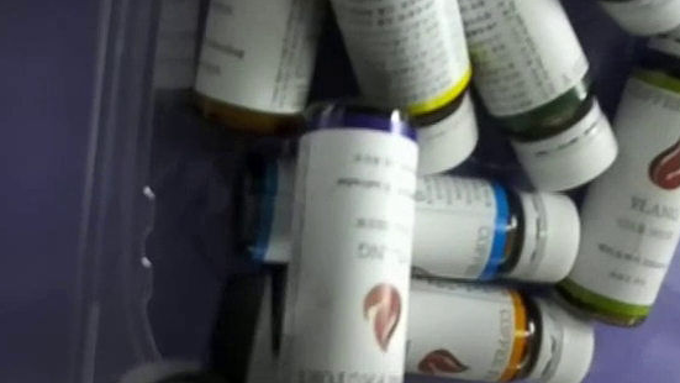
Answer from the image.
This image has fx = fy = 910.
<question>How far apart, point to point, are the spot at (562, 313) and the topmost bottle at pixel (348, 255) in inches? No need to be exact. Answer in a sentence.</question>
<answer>The distance from the spot at (562, 313) to the topmost bottle at pixel (348, 255) is 3 inches.</answer>
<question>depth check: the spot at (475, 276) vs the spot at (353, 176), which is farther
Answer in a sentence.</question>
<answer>Comparing how far the spot at (475, 276) and the spot at (353, 176) are from the camera, the farther is the spot at (475, 276).</answer>
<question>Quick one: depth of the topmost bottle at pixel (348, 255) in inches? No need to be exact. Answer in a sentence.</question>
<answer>The picture puts the topmost bottle at pixel (348, 255) at a depth of 7 inches.</answer>
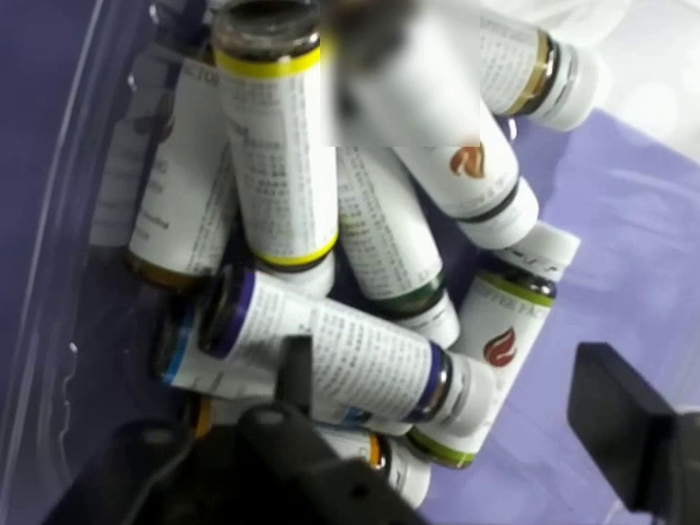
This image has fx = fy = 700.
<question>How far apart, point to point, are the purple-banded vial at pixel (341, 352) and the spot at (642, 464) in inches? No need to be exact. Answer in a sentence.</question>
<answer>The distance from the purple-banded vial at pixel (341, 352) to the spot at (642, 464) is 3 inches.</answer>
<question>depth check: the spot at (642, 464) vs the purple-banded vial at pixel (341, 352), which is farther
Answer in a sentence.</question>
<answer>Comparing how far the spot at (642, 464) and the purple-banded vial at pixel (341, 352) are from the camera, the farther is the purple-banded vial at pixel (341, 352).</answer>
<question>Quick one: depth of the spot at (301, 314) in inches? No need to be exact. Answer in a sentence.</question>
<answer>The picture puts the spot at (301, 314) at a depth of 7 inches.</answer>
